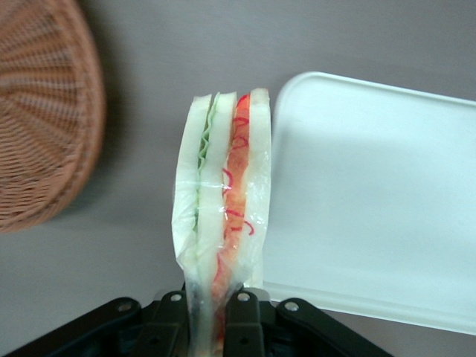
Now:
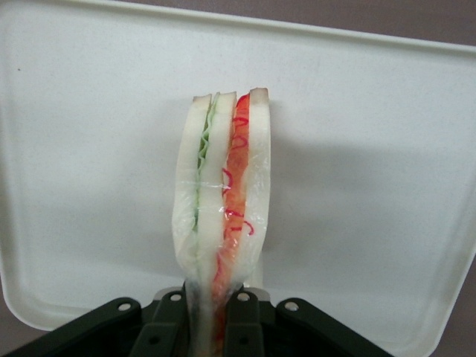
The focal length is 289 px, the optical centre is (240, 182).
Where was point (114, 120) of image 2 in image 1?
[355, 157]
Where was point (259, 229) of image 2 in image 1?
moved
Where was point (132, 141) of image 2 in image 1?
[364, 173]
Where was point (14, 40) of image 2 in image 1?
[303, 101]
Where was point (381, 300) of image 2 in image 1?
out of view
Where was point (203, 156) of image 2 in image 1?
moved
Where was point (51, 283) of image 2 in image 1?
[270, 266]
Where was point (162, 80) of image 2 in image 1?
[398, 134]
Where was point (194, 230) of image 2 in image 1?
moved
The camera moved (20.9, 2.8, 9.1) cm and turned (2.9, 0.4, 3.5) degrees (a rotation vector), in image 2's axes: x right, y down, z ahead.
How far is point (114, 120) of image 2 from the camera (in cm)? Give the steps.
In image 1: (355, 157)
Lens distortion: small
With the camera's turn undone = (355, 157) rotated by (-2.9, -0.4, -3.5) degrees = (351, 165)
Shift in x = 351 - 114 = 237 px
Pixels from centre = 351 - 240 = 111 px
Depth = (focal length · move right - pixels from centre · move ahead) / shift = (289 · 20.9 - 111 · 9.1) / 237 = (6040.1 - 1010.1) / 237 = 5030 / 237 = 21.2 cm
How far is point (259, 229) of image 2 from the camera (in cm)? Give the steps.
In image 1: it moved, so can't triangulate
Depth by eye ≈ 12.8 cm
